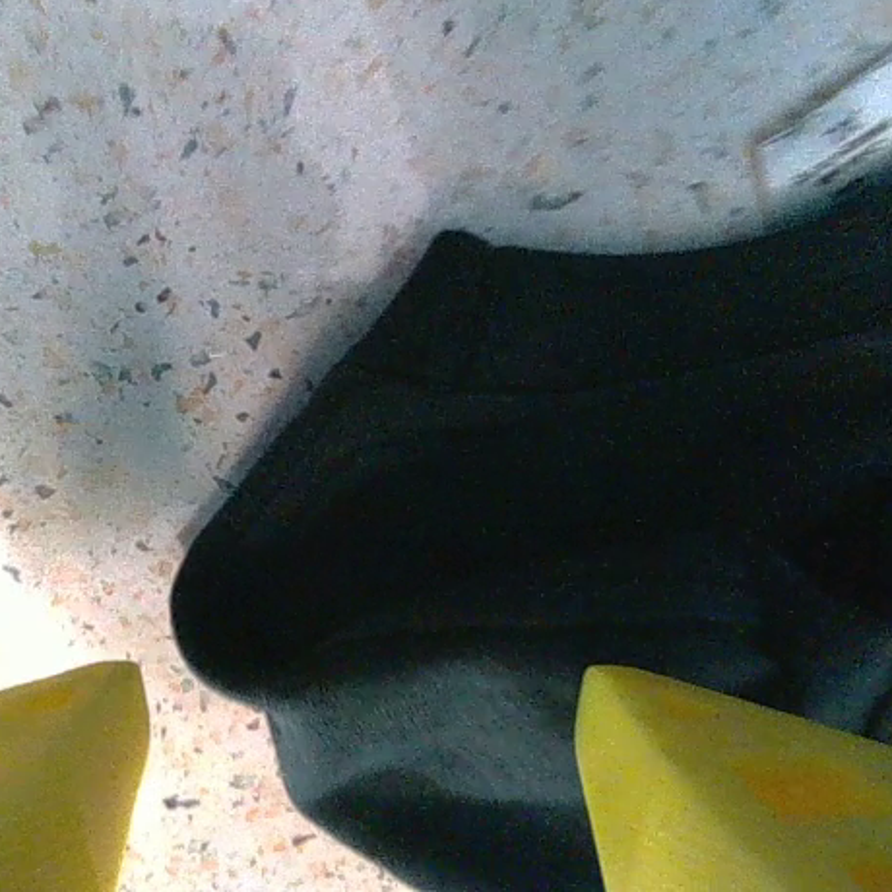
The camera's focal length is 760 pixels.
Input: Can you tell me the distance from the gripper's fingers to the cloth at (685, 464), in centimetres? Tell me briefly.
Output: Roughly 6.3 centimeters.
